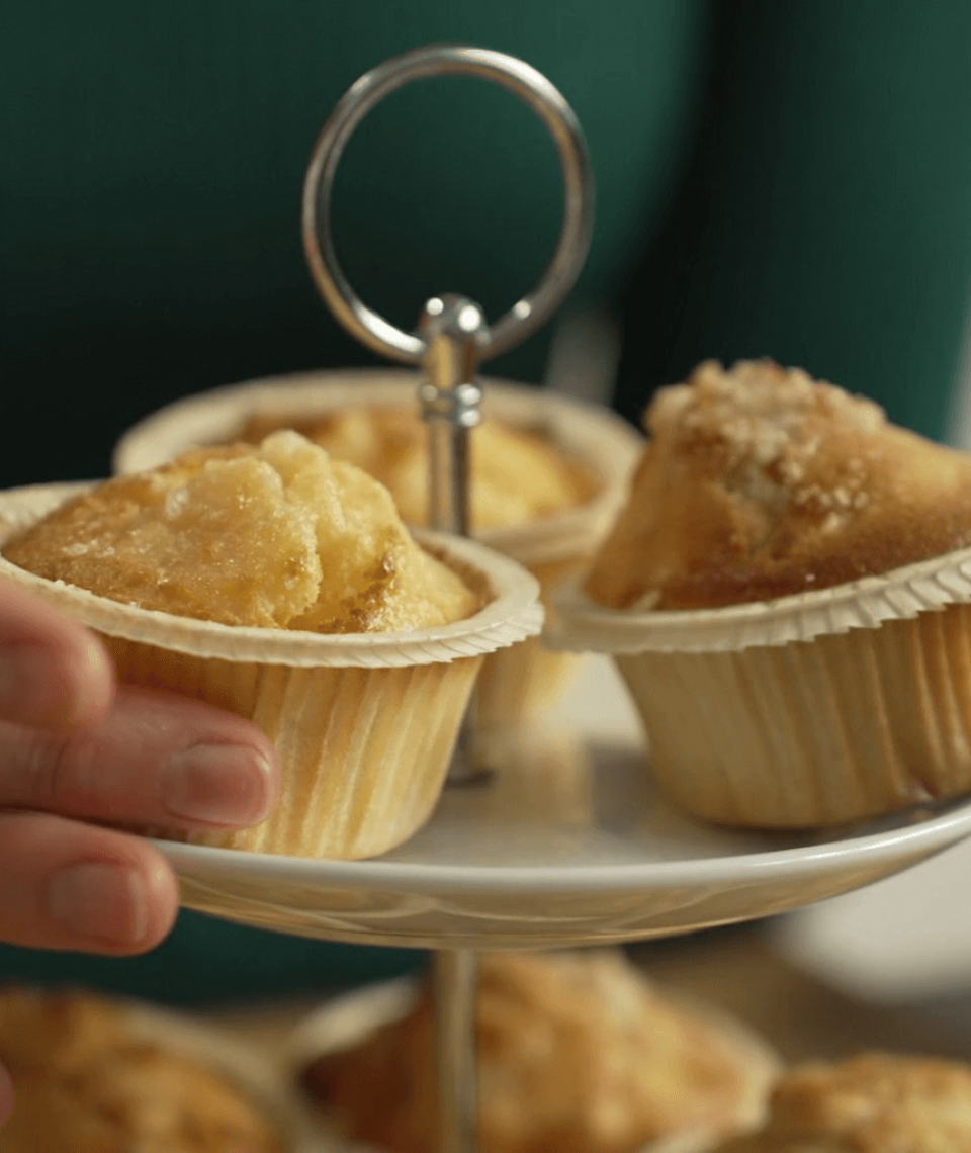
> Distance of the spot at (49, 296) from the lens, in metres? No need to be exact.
Around 0.40 metres.
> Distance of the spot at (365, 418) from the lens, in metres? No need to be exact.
Around 0.37 metres.
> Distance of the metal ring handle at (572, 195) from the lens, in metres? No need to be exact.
Around 0.29 metres.
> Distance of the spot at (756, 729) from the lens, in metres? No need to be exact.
Around 0.29 metres.
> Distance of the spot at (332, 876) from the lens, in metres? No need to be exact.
Around 0.24 metres.
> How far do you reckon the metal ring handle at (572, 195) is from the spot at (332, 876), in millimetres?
Looks like 102 millimetres.
